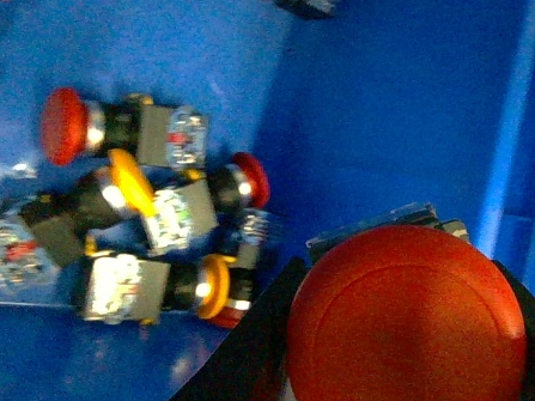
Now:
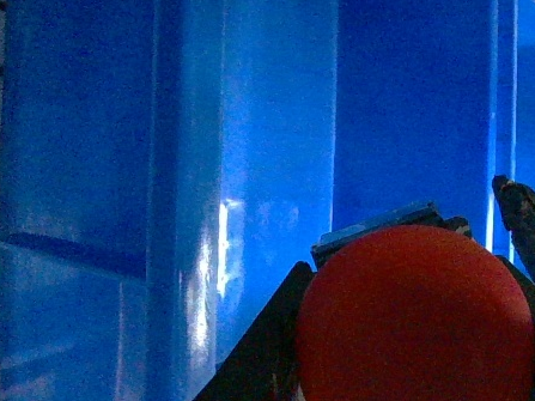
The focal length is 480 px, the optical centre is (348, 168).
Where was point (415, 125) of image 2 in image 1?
out of view
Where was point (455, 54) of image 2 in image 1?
out of view
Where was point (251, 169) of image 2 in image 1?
hidden
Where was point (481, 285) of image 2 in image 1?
on the gripper
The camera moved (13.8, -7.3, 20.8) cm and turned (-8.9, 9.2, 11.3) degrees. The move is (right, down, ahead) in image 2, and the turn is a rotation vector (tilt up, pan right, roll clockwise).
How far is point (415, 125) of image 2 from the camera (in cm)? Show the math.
Match in image 1: out of view, so can't triangulate
Depth by eye ≈ 45.7 cm
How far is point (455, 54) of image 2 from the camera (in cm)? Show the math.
Match in image 1: out of view, so can't triangulate
Depth by eye ≈ 43.8 cm
